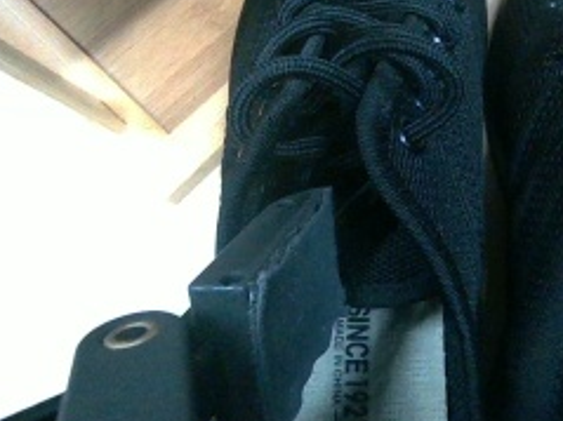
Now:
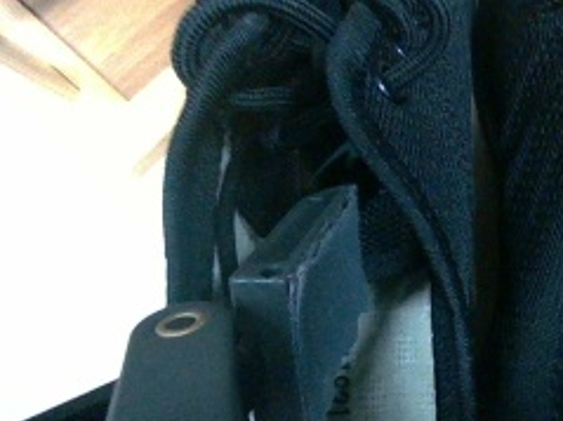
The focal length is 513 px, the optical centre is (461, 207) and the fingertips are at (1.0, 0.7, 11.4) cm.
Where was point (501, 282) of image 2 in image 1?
[508, 310]
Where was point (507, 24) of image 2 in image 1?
[516, 69]
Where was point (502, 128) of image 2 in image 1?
[511, 165]
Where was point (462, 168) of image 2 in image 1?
[474, 205]
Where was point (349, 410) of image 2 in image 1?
out of view
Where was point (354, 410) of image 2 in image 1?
out of view
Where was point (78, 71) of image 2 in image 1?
[125, 107]
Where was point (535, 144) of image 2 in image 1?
[540, 183]
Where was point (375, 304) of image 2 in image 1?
[392, 326]
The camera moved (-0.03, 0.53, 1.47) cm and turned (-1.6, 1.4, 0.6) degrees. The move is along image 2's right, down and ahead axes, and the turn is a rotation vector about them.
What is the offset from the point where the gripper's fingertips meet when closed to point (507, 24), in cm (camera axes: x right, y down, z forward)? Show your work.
In image 1: (516, 69)
Lens distortion: small
Corrected for the turn = (516, 69) rotated by (1.6, -1.4, -0.6) degrees = (502, 53)
Disparity in y = 53 - 24 = 29 px
Pixels from centre = 53 - 207 = -154 px
Depth = (focal length * move down - pixels from centre * move ahead) / disparity = (513 * 0.53 - (-154) * 1.47) / 29 = (271.89 - (-226.38)) / 29 = 498.27 / 29 = 17.2 cm
Right of the camera = (x - centre x) * depth / focal length = (507 - 461) * 17.2 / 513 = 1.5 cm
Down from the camera = (y - centre y) * depth / focal length = (24 - 207) * 17.2 / 513 = -6.1 cm
Offset = (right, down, depth) - fingertips = (1.5, -6.1, 17.2) - (1.0, 0.7, 11.4) = (0.5, -6.8, 5.8) cm
If I closed now, would that point be between the fingertips? no
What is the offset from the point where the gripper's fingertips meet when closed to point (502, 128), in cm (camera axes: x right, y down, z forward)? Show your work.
In image 1: (511, 165)
Lens distortion: small
Corrected for the turn = (511, 165) rotated by (1.6, -1.4, -0.6) degrees = (498, 150)
Disparity in y = 150 - 128 = 22 px
Pixels from centre = 150 - 207 = -57 px
Depth = (focal length * move down - pixels from centre * move ahead) / disparity = (513 * 0.53 - (-57) * 1.47) / 22 = (271.89 - (-83.79)) / 22 = 355.68 / 22 = 16.2 cm
Right of the camera = (x - centre x) * depth / focal length = (502 - 461) * 16.2 / 513 = 1.3 cm
Down from the camera = (y - centre y) * depth / focal length = (128 - 207) * 16.2 / 513 = -2.5 cm
Offset = (right, down, depth) - fingertips = (1.3, -2.5, 16.2) - (1.0, 0.7, 11.4) = (0.3, -3.2, 4.8) cm
If I closed now, would that point be between the fingertips? no
